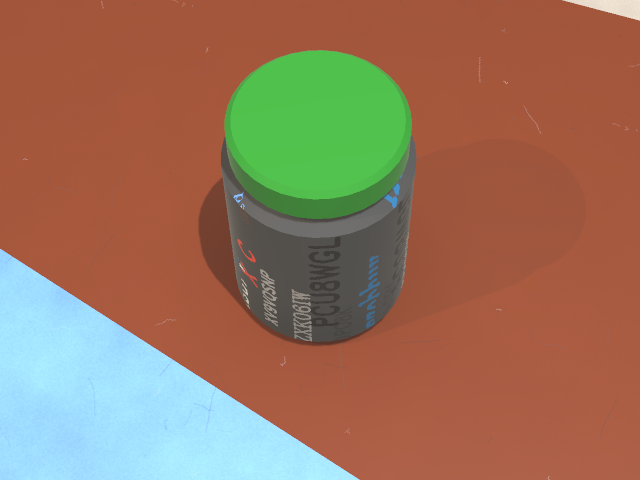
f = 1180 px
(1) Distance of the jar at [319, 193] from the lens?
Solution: 36.0 cm from the camera.
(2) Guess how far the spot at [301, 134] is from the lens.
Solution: 37.1 cm, roughly.
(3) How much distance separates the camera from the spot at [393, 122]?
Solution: Looks like 37.4 cm.
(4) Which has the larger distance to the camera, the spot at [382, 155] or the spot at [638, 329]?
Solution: I'd go with the spot at [638, 329].
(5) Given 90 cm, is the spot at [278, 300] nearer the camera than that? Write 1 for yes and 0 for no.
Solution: 1
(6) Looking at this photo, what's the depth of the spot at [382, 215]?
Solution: Somewhere near 37.8 cm.
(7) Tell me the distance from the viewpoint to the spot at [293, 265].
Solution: That's 39.2 cm.
